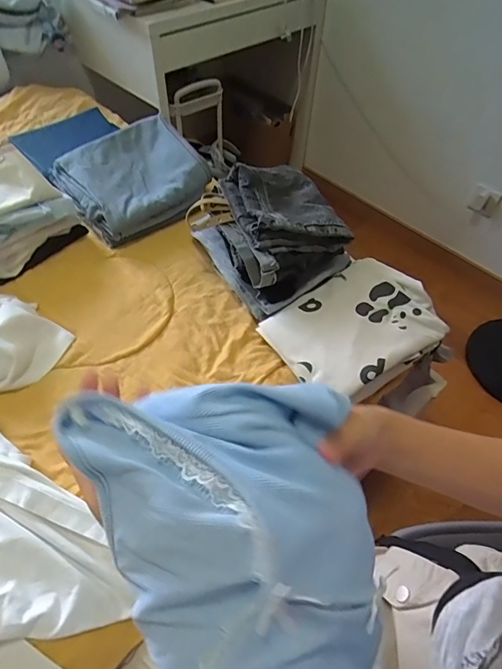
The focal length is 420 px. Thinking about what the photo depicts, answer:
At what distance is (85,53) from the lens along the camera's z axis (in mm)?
1307

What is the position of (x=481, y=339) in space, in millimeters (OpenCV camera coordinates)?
(763, 17, 1377)

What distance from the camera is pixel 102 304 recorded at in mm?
793

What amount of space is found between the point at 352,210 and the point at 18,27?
1236 mm

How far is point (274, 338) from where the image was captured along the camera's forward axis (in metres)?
0.722

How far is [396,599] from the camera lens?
0.433 meters

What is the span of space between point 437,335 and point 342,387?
184 millimetres

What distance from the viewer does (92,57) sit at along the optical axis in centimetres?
128.6

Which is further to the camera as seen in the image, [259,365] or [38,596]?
[259,365]

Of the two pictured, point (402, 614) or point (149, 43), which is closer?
point (402, 614)

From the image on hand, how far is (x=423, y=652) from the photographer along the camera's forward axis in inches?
15.43

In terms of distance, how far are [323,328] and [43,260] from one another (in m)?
0.605

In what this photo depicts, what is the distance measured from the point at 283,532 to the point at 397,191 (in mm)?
1489

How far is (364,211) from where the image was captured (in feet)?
5.359

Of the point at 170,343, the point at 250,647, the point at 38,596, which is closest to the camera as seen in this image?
the point at 250,647

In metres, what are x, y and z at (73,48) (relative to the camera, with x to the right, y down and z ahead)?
(-0.566, -0.915, 1.329)

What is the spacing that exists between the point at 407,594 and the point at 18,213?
854 mm

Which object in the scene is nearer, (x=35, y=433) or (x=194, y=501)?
(x=194, y=501)

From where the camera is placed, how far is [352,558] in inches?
9.74

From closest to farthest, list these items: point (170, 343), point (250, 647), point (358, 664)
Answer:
point (250, 647)
point (358, 664)
point (170, 343)

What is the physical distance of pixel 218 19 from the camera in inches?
46.33

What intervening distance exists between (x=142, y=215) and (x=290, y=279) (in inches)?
14.43

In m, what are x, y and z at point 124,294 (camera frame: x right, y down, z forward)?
(-0.247, -0.079, 0.811)
